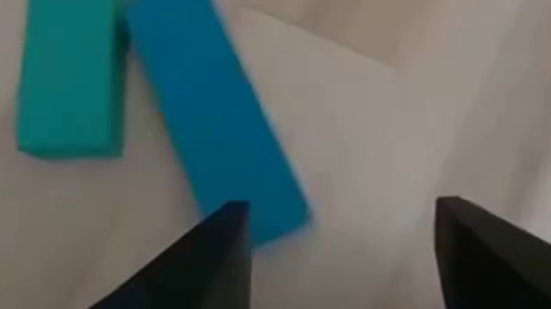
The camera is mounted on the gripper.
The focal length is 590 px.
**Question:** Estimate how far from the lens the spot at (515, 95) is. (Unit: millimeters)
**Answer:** Somewhere near 156 mm.

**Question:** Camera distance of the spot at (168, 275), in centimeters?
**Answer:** I'd say 7.7 cm.

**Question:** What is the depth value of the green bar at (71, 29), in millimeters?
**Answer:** It's 154 mm away.

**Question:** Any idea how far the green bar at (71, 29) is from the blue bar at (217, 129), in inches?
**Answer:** ~1.9 in

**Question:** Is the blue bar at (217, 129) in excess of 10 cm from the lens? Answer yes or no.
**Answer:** Yes.

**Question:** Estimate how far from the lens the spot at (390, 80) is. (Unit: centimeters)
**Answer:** It's 15.9 cm away.

